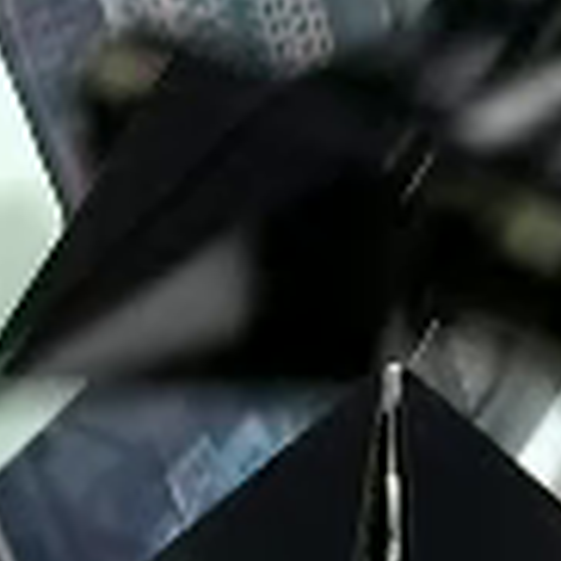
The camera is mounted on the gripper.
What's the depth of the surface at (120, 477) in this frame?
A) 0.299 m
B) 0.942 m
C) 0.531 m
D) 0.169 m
C)
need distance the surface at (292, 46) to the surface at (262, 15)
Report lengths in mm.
23 mm.
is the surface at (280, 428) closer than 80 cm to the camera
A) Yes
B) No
A)
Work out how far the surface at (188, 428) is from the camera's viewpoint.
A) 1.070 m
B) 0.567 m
B)
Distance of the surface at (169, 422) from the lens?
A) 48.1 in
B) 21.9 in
B)
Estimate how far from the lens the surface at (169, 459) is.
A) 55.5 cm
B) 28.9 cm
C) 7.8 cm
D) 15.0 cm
A)
